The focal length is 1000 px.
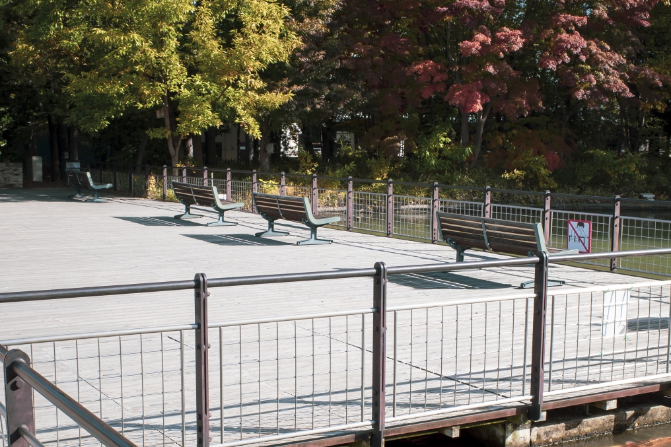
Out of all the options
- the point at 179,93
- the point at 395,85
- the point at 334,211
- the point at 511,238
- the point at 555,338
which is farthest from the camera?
the point at 395,85

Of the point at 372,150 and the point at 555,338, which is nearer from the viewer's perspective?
the point at 555,338

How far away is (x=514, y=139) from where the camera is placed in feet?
117

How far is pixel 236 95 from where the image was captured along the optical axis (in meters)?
29.6

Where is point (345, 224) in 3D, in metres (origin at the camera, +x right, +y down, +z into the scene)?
(0.21, 0.04, 21.79)

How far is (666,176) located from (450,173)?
8.14 metres

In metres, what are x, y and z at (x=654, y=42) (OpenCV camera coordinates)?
(12.51, -7.07, 39.65)

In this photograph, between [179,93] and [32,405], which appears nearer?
[32,405]

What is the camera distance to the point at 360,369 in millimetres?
8299

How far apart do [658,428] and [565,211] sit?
291 inches

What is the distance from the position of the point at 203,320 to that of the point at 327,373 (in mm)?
2528

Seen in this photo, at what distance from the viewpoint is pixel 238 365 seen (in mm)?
9188

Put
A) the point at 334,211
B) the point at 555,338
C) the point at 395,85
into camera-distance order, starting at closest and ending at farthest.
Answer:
the point at 555,338 → the point at 334,211 → the point at 395,85

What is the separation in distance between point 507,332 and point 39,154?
38750mm

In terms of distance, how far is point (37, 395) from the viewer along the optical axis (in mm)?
8232

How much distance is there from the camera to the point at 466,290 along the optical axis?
13.1 meters

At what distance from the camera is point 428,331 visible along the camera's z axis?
1028 cm

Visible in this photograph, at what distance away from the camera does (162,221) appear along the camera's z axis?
23.1 m

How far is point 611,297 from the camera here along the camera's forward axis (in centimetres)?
894

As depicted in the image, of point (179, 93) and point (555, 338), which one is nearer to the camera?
point (555, 338)

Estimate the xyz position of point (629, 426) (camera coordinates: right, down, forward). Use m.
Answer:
(2.60, 1.80, 8.70)

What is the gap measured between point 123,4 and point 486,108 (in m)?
13.6

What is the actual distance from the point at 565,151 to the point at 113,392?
3007 centimetres
